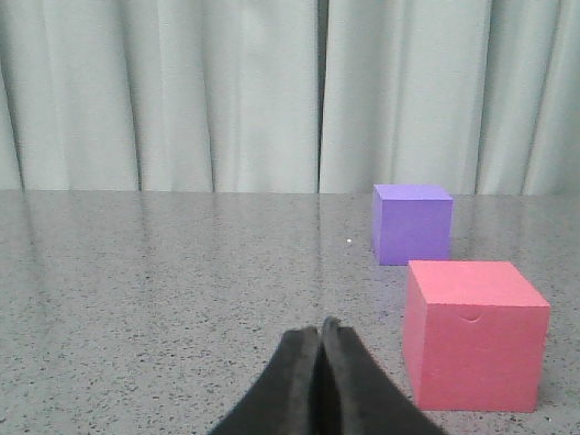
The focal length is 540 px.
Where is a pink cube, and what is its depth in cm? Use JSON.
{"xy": [477, 319], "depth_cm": 26.0}
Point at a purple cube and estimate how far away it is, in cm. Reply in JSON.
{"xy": [411, 225], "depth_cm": 46.0}
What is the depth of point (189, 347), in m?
0.334
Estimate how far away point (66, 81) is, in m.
0.667
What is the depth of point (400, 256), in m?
0.468
